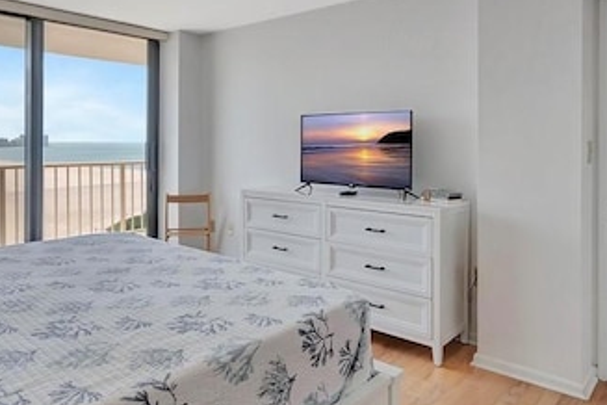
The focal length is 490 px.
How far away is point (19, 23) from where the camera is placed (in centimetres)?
371

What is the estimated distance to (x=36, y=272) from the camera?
82.5 inches

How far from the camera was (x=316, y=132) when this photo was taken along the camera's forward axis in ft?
12.1

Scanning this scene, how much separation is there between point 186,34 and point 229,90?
705 millimetres

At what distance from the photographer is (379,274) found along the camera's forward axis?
312 centimetres

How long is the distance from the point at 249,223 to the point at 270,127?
97 cm

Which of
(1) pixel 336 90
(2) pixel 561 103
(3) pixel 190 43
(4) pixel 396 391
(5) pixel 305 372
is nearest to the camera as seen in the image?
(5) pixel 305 372

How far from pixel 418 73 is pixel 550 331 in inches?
68.4

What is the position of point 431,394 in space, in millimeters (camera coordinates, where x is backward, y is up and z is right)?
(-2603, -914, 620)

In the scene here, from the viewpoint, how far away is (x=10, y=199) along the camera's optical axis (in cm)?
414

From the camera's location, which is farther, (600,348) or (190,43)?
(190,43)

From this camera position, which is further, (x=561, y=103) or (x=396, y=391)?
(x=561, y=103)

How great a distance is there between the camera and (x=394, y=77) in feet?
11.3

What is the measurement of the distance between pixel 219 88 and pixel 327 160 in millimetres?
1626

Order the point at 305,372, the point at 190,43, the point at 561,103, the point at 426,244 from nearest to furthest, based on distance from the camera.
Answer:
the point at 305,372, the point at 561,103, the point at 426,244, the point at 190,43

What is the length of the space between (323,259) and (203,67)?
250cm

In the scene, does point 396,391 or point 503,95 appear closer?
point 396,391

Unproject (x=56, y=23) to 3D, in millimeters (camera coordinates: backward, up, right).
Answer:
(-3850, 1498, -2059)

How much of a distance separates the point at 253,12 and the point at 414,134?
5.50 feet

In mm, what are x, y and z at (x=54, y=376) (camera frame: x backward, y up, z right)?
(-1246, -410, -607)

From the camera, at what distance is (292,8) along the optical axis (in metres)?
3.79

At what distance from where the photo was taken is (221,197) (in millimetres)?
4833

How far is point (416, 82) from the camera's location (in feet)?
11.0
